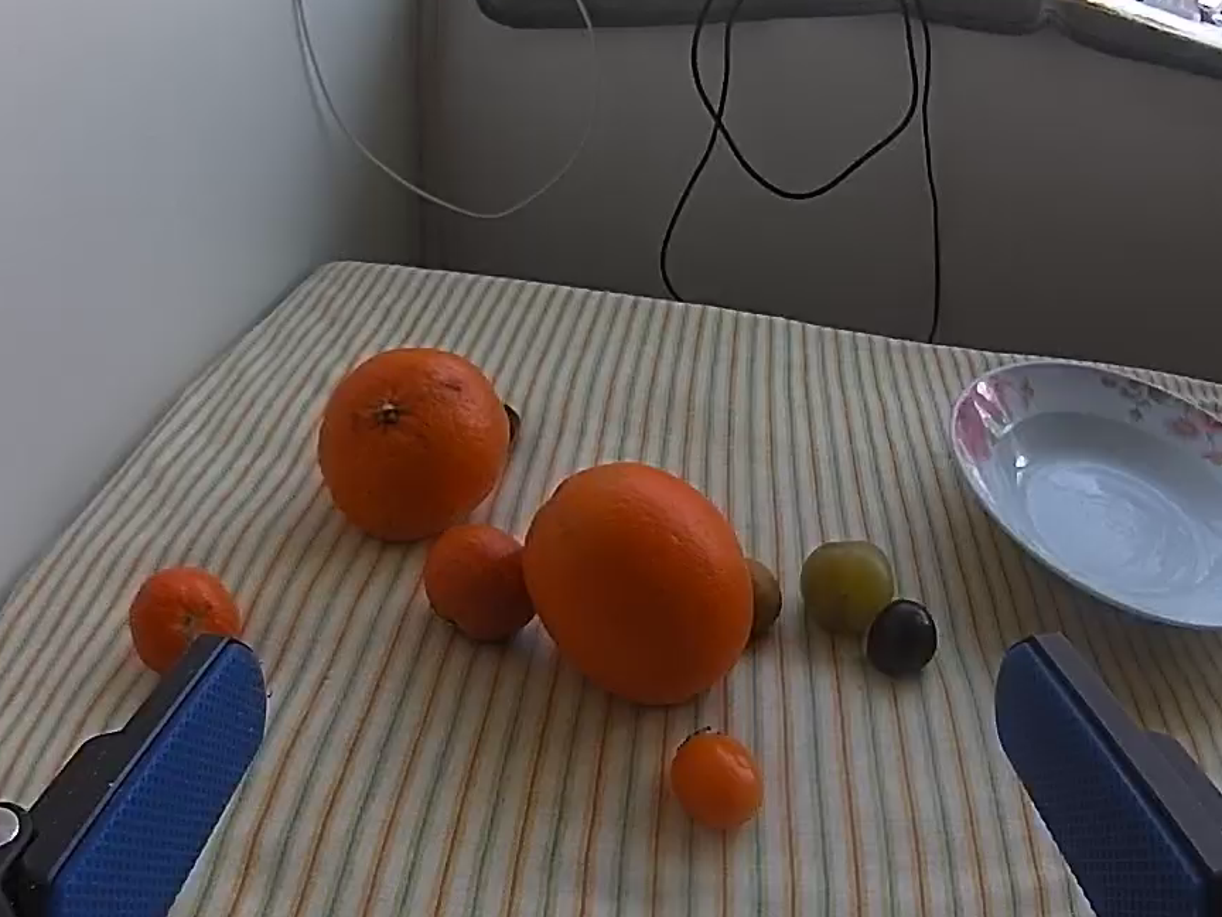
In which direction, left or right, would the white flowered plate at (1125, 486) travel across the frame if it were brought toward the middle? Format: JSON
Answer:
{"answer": "left"}
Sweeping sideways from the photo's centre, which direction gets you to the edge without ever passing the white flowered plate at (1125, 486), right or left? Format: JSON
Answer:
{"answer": "left"}
